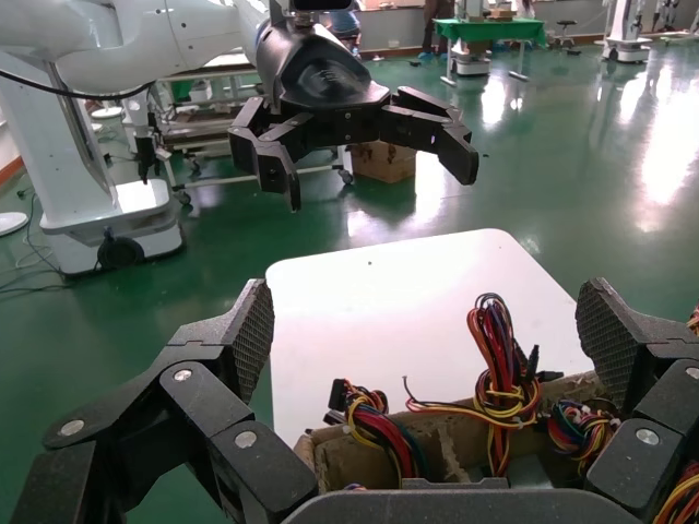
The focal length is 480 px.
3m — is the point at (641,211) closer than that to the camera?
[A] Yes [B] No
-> [A]
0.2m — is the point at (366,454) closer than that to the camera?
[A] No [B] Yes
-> [A]
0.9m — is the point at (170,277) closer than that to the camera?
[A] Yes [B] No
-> [B]
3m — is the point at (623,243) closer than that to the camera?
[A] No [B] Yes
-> [B]
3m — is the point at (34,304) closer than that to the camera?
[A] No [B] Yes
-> [B]
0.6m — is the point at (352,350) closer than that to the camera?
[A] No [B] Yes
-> [A]
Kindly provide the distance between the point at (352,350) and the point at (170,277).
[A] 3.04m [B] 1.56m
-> [B]
